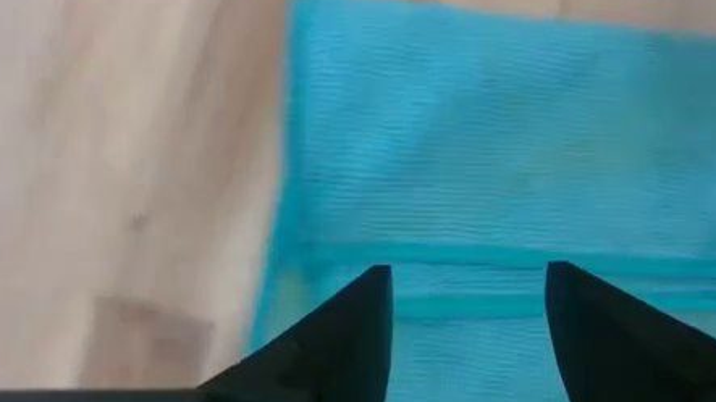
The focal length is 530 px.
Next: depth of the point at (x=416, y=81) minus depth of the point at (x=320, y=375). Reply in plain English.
by 119 mm

